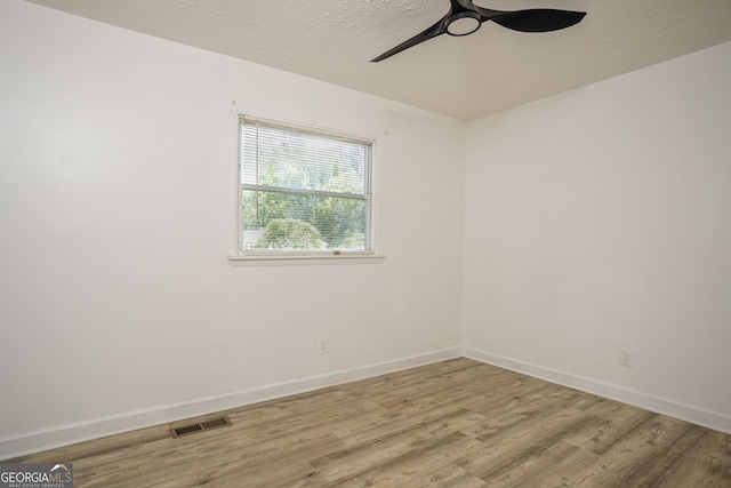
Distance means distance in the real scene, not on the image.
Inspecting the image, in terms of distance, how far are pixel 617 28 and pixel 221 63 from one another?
2666mm

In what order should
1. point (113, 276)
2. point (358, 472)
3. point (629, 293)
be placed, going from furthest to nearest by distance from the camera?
point (629, 293) > point (113, 276) > point (358, 472)

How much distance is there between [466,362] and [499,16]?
3292 mm

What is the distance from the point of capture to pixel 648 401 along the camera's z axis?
2.92 m

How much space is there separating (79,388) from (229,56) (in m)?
2.46

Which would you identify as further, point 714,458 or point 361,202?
point 361,202

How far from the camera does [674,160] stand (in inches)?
112

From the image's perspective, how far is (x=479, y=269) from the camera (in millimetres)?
4242

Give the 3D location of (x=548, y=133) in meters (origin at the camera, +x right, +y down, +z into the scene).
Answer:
(1.72, -1.04, 3.61)

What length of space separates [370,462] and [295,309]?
4.52ft

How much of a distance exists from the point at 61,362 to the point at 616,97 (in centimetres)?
441

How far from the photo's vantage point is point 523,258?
3.82 m

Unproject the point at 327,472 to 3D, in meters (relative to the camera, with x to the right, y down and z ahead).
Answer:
(-0.21, 1.23, 2.08)

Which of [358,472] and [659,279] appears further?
[659,279]

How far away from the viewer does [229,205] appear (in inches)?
114

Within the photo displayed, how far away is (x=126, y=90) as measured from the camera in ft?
8.21

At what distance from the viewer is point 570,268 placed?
345 centimetres

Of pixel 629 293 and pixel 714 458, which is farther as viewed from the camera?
pixel 629 293

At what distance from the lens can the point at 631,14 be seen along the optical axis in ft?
7.31

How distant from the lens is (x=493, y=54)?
2.76 m

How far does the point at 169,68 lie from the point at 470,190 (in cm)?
312

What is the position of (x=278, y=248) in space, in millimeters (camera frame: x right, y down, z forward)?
(-718, 38, 3156)

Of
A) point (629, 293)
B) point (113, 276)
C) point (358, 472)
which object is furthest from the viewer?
point (629, 293)
